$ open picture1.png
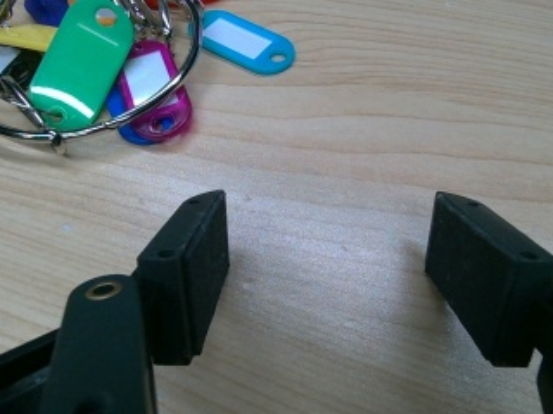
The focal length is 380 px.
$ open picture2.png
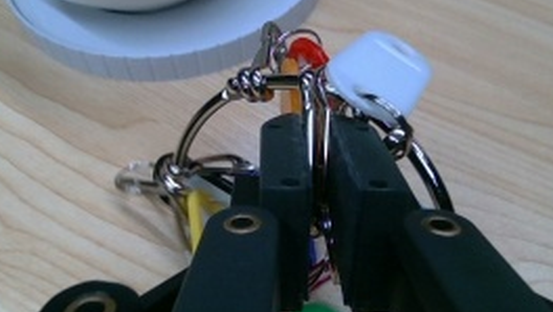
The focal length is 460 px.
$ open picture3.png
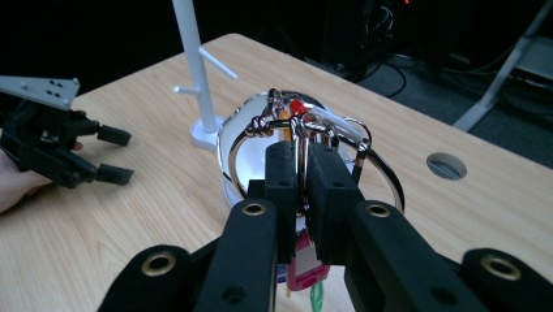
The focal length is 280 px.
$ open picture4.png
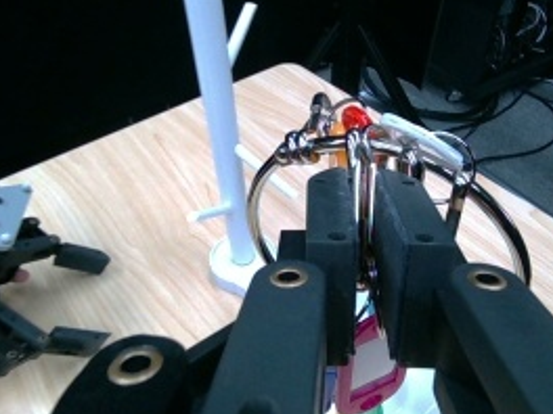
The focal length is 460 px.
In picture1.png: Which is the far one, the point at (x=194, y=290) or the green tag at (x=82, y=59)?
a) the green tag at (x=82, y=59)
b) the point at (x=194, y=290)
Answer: a
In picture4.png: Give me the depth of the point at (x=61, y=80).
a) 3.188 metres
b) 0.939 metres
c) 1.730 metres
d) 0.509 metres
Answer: b
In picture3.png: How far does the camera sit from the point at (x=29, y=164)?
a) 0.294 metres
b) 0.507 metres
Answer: a
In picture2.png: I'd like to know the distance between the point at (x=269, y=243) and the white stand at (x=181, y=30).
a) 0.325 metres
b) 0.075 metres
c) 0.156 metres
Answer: c
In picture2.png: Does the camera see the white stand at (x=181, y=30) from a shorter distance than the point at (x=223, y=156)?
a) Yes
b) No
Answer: b
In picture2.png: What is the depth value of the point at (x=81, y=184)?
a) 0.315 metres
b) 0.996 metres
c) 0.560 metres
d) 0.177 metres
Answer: d
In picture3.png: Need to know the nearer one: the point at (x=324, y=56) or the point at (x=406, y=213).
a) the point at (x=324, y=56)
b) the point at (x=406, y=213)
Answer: b
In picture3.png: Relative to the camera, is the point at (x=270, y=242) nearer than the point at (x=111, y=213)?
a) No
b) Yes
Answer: b
